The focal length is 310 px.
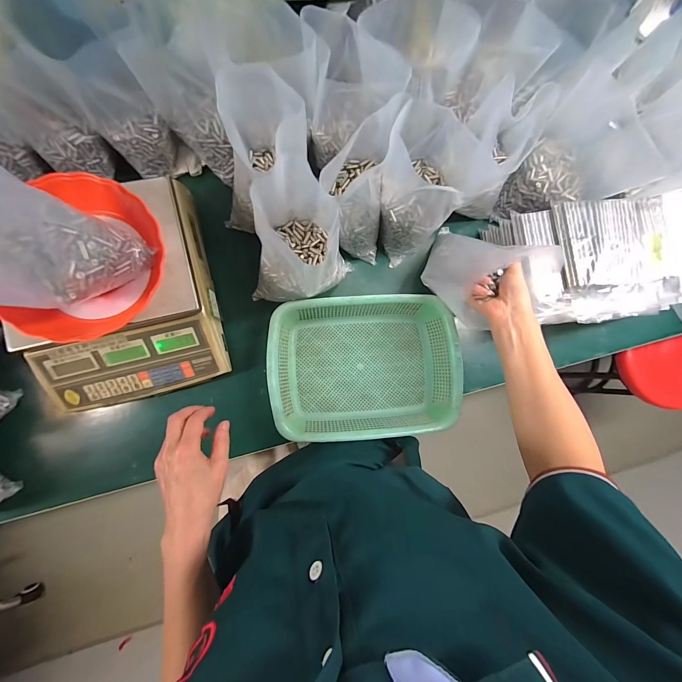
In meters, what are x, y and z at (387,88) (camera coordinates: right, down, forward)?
(0.065, -0.356, 0.438)

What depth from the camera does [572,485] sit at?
27.4 centimetres

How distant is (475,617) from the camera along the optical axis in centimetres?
16.3

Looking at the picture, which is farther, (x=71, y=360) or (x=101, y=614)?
(x=101, y=614)

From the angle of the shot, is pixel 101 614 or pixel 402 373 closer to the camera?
pixel 402 373

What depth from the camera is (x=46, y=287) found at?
342 millimetres

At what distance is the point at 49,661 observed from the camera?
3.488 ft

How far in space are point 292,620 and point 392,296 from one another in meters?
0.41

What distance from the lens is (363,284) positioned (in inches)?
23.15

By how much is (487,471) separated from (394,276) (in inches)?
14.36

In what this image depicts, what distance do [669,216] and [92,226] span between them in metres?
1.03

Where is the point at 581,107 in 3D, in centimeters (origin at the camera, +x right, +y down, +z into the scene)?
(36.2, -35.2, 46.7)

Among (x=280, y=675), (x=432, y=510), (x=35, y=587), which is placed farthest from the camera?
(x=35, y=587)

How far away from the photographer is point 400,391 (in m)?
0.56

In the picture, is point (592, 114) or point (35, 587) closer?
point (592, 114)

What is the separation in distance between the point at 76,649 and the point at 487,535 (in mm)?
1661

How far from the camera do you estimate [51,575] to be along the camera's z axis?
1.13 metres

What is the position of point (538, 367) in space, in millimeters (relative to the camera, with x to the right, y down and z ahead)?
(243, 32, 382)

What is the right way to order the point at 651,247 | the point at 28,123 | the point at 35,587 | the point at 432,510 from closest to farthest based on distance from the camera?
the point at 432,510, the point at 28,123, the point at 651,247, the point at 35,587

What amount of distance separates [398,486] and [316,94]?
0.52 m

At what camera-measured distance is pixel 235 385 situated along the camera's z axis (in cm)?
54.2

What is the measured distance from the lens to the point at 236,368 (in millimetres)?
547

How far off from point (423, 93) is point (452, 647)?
0.58m
